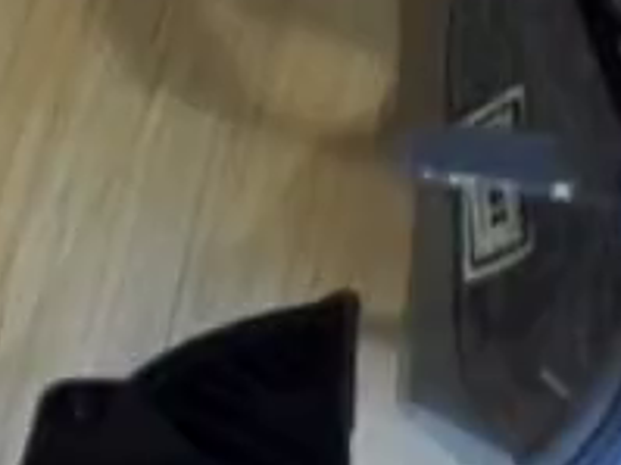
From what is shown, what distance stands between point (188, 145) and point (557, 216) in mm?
107

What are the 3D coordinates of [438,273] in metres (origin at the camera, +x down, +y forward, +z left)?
(0.010, 0.275, -0.031)

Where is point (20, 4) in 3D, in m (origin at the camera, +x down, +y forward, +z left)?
(-0.059, 0.302, 0.075)

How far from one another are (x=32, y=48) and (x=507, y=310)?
144 millimetres

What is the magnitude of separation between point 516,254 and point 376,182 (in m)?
0.066

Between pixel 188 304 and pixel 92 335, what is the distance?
2.4 cm

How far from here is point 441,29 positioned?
30.0 cm

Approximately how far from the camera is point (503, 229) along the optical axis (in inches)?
9.21

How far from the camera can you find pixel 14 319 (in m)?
0.278

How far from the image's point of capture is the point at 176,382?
0.165 m

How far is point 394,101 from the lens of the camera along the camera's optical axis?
0.964ft

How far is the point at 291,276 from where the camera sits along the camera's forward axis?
11.06 inches

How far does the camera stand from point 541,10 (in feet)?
0.728

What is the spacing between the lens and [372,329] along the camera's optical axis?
276mm

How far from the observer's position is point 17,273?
11.09 inches

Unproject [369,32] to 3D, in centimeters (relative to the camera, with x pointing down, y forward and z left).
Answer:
(-5.2, 29.9, -1.6)
